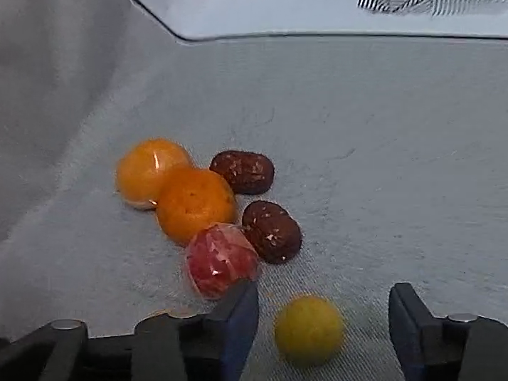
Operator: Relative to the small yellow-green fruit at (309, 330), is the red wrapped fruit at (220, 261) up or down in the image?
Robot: up
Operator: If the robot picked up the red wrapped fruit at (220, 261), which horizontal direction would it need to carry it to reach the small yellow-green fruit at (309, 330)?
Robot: right
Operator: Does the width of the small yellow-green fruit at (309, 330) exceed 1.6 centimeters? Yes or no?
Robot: yes
